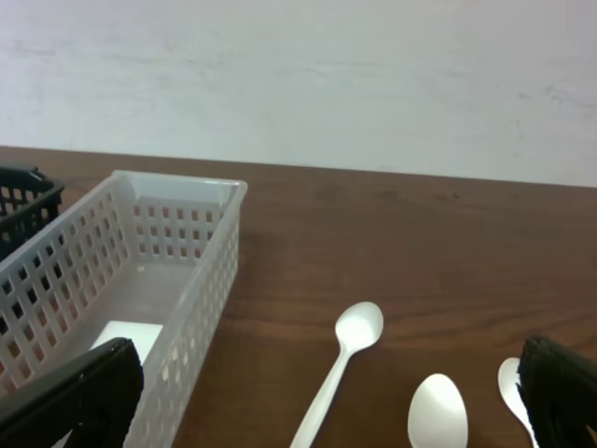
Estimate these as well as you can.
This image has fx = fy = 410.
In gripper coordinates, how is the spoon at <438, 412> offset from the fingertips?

Right: 7.7cm, down: 15.5cm and forward: 11.9cm

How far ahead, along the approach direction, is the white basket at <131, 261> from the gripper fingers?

26.1cm

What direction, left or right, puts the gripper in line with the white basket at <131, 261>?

Left

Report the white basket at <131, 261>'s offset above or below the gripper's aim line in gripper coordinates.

Down: 12.3cm

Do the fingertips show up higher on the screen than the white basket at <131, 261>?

No

